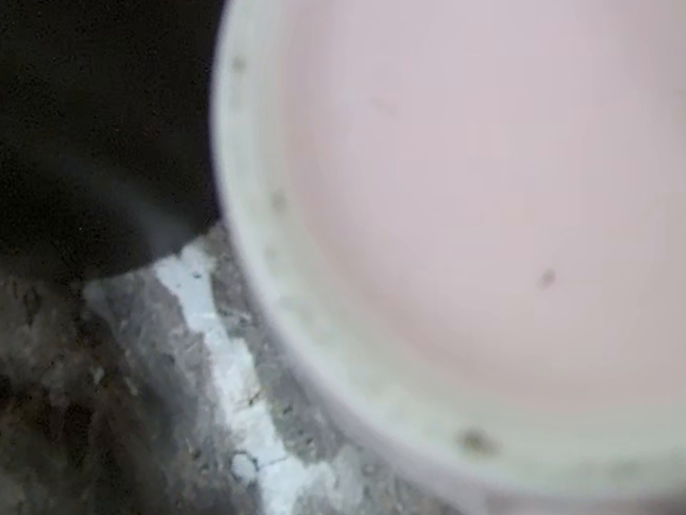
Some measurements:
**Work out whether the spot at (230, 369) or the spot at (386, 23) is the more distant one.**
The spot at (230, 369).

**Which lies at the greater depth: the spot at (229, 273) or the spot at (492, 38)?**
The spot at (229, 273).

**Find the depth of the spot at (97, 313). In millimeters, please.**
Roughly 178 millimetres.

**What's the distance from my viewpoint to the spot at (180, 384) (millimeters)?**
Roughly 170 millimetres.

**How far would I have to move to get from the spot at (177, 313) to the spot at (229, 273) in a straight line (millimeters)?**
Roughly 13 millimetres.

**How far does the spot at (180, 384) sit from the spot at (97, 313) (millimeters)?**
Roughly 23 millimetres.

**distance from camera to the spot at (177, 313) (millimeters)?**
Roughly 172 millimetres.

